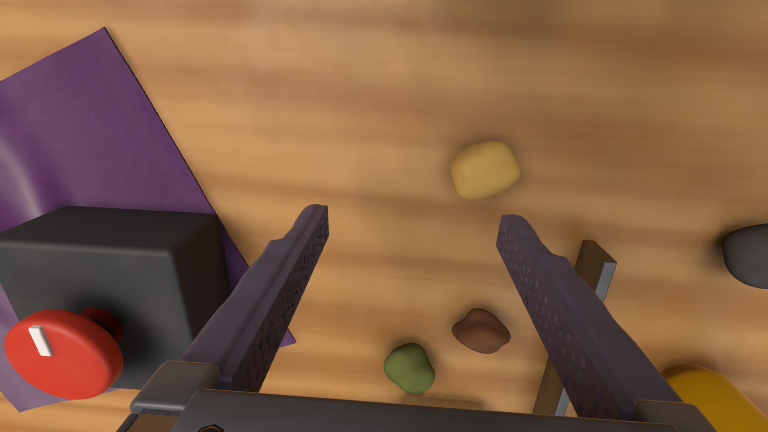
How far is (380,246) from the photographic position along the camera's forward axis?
23.9cm

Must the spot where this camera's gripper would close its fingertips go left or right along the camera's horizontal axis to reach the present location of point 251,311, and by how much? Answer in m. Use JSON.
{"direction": "left", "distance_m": 0.049}

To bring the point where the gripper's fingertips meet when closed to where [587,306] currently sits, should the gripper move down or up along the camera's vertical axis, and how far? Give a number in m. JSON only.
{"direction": "down", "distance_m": 0.021}

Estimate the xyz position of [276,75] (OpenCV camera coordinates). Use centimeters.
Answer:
(-6.1, -8.0, 19.9)

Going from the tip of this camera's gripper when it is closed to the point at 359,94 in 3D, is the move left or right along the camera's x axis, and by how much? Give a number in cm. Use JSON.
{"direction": "left", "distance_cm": 2.8}

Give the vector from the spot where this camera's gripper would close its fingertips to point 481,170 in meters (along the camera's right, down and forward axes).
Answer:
(0.040, -0.030, 0.024)

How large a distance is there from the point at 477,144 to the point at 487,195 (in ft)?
0.097

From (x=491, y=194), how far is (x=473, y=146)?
0.096 feet

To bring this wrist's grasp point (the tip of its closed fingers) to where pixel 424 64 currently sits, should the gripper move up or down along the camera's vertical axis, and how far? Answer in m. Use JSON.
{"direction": "up", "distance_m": 0.088}

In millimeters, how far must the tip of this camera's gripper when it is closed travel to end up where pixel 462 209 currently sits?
68

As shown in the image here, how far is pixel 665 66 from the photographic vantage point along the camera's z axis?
0.608 feet

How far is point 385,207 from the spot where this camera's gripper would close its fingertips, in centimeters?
6.2

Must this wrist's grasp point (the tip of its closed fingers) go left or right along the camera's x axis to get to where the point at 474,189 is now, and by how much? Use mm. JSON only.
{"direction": "right", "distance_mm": 37}

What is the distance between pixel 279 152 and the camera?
0.713 feet

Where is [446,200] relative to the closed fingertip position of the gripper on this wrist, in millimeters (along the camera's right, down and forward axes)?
(26, -14, 55)

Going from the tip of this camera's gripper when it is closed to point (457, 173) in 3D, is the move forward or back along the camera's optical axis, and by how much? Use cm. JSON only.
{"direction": "forward", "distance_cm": 3.0}

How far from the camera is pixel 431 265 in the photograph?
0.796 ft

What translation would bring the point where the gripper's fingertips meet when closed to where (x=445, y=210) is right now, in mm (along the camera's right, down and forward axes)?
(26, -8, 58)

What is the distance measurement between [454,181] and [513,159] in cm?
3.4

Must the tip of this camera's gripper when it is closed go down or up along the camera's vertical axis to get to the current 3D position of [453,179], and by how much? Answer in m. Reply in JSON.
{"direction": "up", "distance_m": 0.026}
